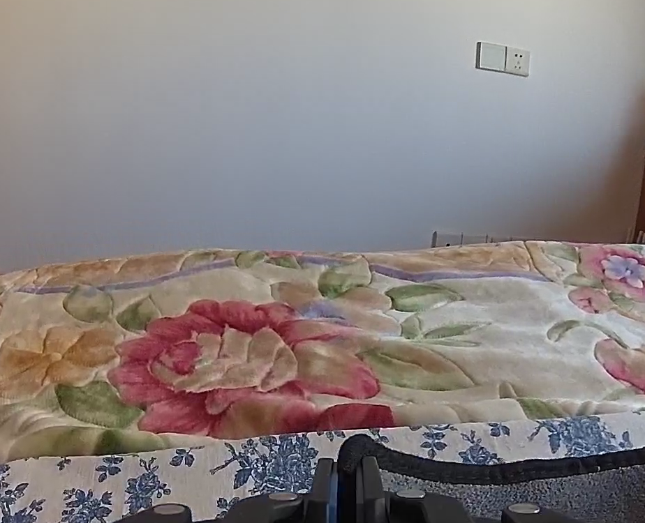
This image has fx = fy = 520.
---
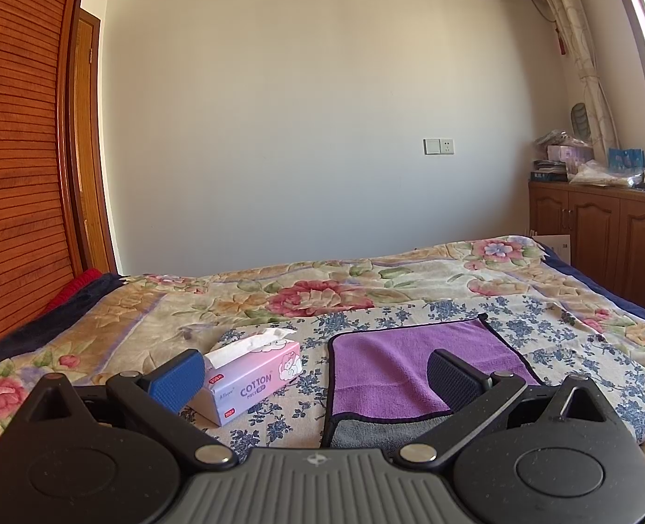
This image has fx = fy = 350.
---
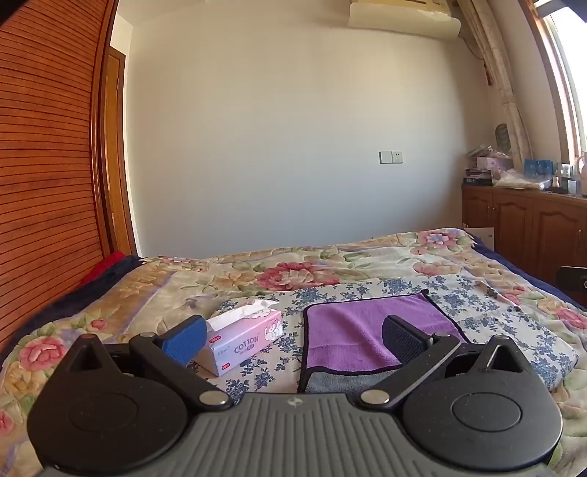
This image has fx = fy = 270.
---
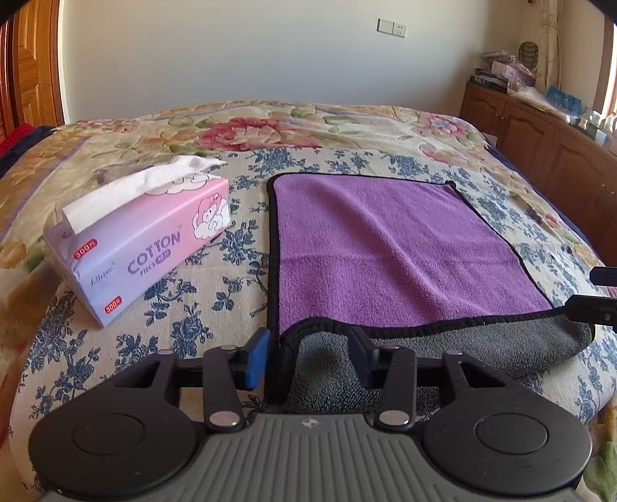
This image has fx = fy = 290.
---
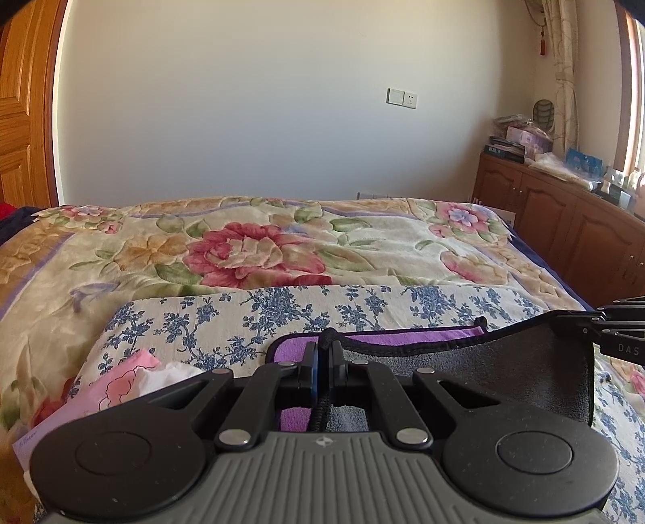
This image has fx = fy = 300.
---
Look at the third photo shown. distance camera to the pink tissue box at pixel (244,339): 0.4 meters
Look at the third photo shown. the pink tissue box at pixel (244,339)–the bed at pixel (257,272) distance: 0.6 meters
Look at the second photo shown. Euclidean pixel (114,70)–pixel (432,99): 2.0 meters
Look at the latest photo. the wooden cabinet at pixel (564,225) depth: 1.1 meters
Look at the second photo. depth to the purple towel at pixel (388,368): 0.5 meters
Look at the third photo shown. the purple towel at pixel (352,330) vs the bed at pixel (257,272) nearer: the purple towel
